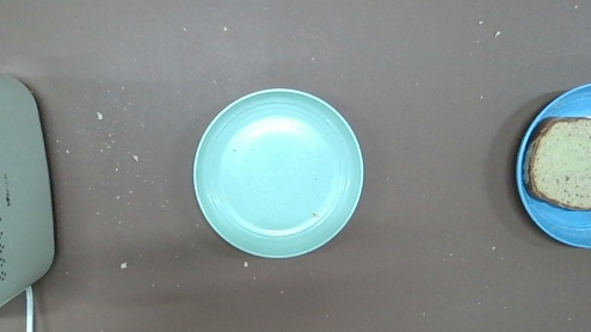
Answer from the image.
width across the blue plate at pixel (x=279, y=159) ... 197 mm
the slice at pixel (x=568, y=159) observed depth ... 540 mm
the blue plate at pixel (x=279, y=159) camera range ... 556 mm
